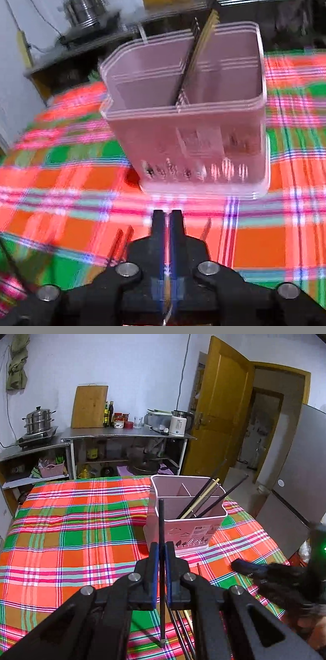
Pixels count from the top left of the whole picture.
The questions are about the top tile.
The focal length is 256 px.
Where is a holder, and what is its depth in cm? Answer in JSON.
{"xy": [199, 132], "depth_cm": 20.7}
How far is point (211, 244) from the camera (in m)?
0.217
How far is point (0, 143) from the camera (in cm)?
127.9
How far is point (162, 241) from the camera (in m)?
0.093
